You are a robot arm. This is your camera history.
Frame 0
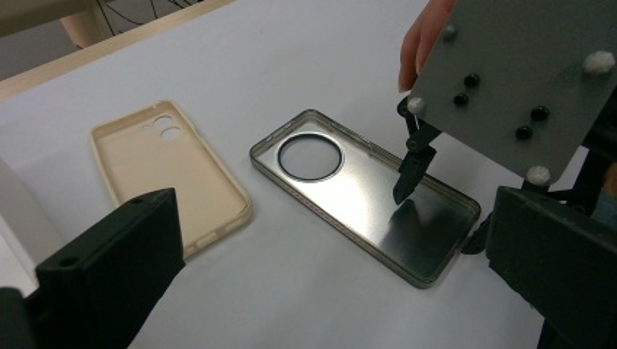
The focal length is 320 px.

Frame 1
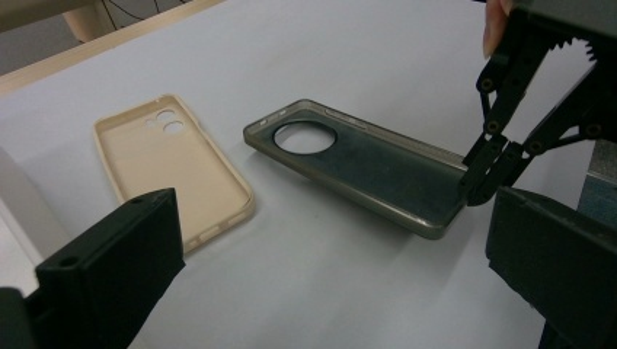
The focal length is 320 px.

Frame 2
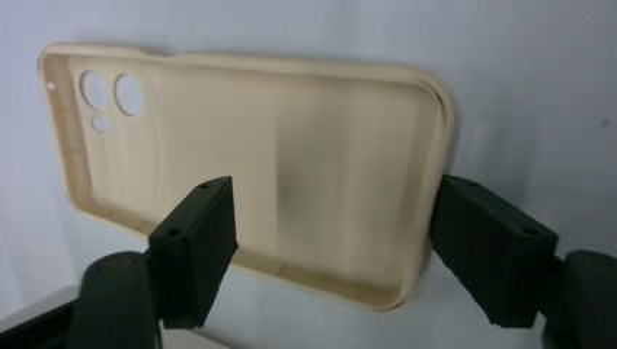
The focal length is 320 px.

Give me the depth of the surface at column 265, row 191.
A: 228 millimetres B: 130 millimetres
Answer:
B
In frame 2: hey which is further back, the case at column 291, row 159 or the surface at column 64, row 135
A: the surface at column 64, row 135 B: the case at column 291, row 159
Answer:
A
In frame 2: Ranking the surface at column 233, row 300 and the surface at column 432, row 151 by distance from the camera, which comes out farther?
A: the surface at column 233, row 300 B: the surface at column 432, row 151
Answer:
A
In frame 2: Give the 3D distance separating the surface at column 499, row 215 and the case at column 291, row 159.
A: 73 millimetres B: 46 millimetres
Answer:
A
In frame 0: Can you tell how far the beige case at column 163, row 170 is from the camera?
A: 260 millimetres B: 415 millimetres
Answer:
A
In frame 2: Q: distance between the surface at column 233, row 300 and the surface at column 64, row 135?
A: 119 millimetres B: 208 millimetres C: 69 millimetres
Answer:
A
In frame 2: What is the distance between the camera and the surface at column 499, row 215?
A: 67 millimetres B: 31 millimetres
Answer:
A
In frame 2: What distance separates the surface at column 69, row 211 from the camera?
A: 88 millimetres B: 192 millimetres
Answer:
B
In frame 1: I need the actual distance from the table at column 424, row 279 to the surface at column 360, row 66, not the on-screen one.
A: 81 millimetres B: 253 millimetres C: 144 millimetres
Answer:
B
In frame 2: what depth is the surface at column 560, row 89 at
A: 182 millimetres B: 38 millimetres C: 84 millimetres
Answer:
C
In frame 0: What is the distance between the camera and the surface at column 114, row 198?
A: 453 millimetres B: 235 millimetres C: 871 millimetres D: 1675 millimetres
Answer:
B
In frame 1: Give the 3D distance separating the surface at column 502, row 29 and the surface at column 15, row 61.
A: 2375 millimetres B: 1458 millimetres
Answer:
A
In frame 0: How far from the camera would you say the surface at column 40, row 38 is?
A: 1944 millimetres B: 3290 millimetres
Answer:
A
